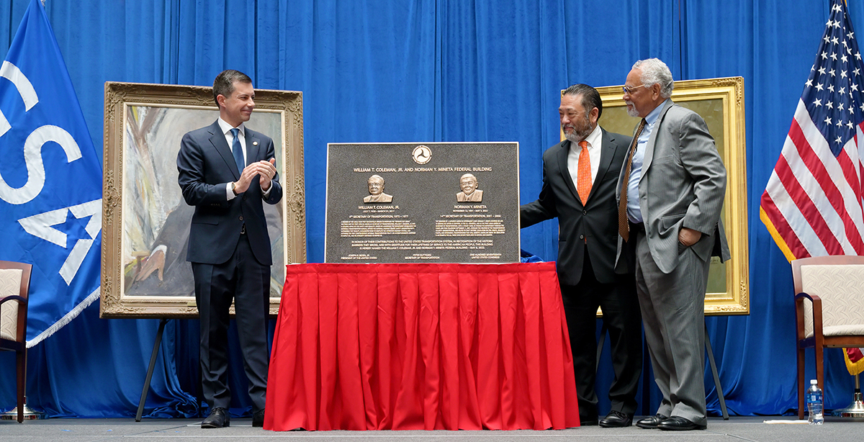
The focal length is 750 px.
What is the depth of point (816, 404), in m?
3.972
